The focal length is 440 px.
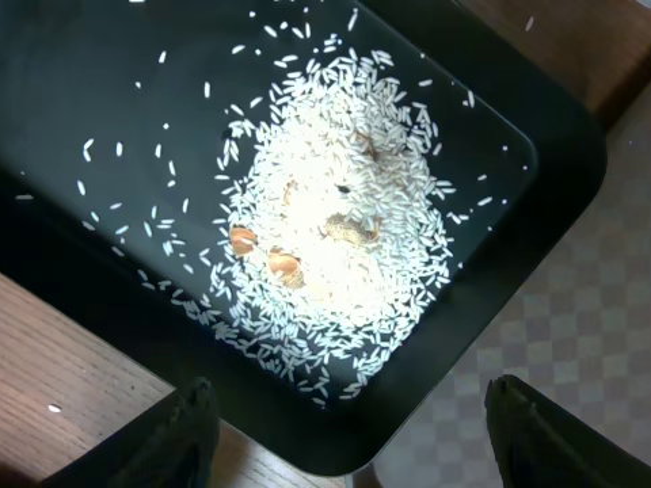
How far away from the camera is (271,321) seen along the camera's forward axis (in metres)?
0.219

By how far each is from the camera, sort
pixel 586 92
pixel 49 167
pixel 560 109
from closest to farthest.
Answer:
pixel 560 109, pixel 586 92, pixel 49 167

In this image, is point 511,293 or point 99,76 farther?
point 99,76

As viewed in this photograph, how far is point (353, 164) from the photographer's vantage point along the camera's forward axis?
0.194 metres

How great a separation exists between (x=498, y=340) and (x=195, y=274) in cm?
15.2

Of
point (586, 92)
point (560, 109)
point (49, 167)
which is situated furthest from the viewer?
point (49, 167)

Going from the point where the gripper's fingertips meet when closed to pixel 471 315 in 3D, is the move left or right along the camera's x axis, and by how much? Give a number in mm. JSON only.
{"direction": "right", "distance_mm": 59}

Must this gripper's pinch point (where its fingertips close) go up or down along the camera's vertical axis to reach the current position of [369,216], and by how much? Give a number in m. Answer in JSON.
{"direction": "up", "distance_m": 0.046}

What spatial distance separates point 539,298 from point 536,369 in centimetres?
3.7

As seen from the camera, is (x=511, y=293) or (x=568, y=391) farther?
(x=568, y=391)

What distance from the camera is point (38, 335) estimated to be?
0.761 feet

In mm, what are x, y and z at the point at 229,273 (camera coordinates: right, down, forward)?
(-46, 14, 215)

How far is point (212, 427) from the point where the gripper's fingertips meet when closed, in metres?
0.029

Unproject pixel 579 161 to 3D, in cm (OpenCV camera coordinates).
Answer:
(10.3, -3.3, 17.2)

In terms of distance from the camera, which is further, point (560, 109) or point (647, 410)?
point (647, 410)

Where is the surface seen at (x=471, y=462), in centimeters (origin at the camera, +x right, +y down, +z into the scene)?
(7.7, 11.6, 22.7)

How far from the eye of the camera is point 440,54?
18.8 cm

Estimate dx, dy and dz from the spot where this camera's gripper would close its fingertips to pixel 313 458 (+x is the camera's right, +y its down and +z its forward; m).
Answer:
(-0.009, 0.062, 0.100)

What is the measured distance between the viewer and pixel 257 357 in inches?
8.78

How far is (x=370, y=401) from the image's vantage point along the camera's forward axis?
21.8 cm

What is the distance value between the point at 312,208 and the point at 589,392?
16.9 cm

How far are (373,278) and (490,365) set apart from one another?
2.97 inches

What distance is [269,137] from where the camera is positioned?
202 mm

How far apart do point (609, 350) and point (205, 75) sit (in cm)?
23.5

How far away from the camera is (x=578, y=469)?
0.194 feet

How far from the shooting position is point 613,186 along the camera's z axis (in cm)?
19.7

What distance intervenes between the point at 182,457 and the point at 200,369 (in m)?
0.126
